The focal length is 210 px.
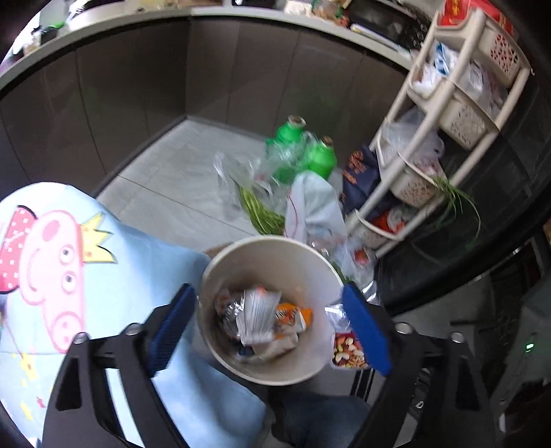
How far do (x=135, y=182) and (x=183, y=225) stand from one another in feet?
1.252

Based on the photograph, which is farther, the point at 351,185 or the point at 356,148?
the point at 356,148

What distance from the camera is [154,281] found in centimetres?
14.4

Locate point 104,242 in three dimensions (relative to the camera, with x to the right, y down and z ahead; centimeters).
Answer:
(-14.4, 0.9, 14.3)

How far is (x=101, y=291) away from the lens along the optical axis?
0.397 ft

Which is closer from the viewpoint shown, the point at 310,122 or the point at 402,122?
the point at 402,122

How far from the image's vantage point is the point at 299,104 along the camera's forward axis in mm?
931

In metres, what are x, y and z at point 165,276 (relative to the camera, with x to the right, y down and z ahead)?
(-0.086, 0.036, 0.155)

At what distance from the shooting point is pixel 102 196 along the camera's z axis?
0.777 meters

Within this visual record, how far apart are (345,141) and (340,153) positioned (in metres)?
0.082

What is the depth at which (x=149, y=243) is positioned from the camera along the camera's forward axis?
178 mm

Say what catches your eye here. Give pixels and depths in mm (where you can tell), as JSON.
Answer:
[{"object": "dark cabinet fronts", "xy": [241, 76], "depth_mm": 888}, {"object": "cream tiered basket rack", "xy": [458, 103]}, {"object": "blue cartoon-pig tablecloth", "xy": [52, 262]}]

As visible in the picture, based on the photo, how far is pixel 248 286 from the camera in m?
0.380

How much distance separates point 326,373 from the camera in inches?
24.22

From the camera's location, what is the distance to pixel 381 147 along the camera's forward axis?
671 mm

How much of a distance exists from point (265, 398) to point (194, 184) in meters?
0.921

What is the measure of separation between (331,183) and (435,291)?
31.00 inches
